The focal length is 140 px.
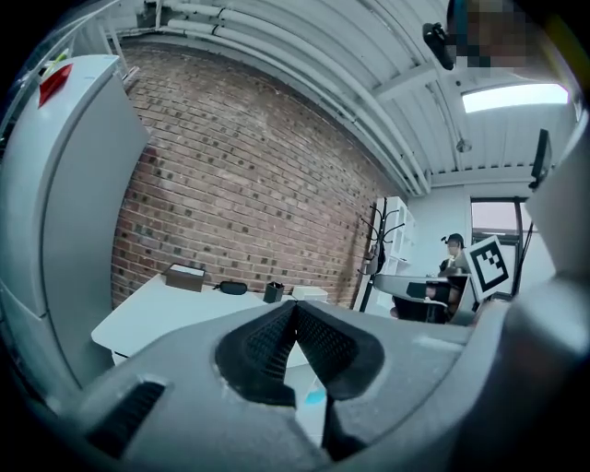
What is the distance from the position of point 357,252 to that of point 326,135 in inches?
49.98

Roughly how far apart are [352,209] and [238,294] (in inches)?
51.03

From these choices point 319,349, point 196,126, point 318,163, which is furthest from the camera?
point 318,163

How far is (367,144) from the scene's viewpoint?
150.2cm

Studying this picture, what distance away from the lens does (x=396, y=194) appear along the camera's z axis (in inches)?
79.57

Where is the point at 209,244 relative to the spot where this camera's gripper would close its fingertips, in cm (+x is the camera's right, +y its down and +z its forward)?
(-52.9, 2.0, 65.8)

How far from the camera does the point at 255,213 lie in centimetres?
90.5

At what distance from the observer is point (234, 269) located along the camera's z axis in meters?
0.849

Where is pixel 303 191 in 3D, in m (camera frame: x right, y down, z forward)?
(0.066, -0.331, 1.084)

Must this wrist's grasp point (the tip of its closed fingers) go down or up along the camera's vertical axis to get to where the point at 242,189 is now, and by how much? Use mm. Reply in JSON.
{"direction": "up", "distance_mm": 334}

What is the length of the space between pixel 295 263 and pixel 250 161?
2.665 feet

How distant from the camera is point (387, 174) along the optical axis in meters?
1.837

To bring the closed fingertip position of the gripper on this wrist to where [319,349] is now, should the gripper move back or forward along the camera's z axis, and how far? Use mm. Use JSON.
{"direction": "back", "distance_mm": 40}

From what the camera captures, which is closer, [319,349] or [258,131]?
[319,349]

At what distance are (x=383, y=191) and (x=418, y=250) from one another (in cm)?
124.6

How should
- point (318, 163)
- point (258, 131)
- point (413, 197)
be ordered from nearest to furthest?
1. point (258, 131)
2. point (318, 163)
3. point (413, 197)

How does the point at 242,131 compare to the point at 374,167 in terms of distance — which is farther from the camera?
the point at 374,167

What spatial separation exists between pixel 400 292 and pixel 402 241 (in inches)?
66.37

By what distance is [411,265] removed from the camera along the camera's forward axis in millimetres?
1911

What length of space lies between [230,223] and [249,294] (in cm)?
47.2

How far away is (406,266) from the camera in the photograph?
1.936 meters

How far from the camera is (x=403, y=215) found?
142.6 centimetres

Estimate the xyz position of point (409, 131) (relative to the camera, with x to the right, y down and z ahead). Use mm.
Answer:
(1558, -1386, 1322)

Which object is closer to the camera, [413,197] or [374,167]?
[374,167]

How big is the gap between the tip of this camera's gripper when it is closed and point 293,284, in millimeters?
1034

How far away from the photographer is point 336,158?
4.115 feet

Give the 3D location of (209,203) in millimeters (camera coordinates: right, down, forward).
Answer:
(-517, -178, 754)
